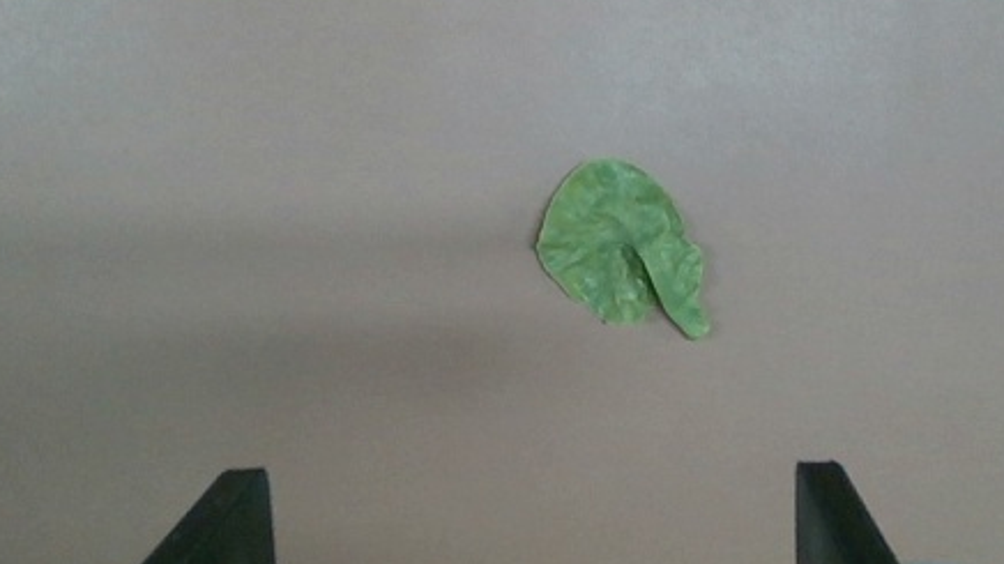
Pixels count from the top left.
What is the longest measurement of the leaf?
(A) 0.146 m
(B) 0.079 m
(A) 0.146 m

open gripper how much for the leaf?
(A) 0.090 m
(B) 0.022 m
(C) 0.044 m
(A) 0.090 m

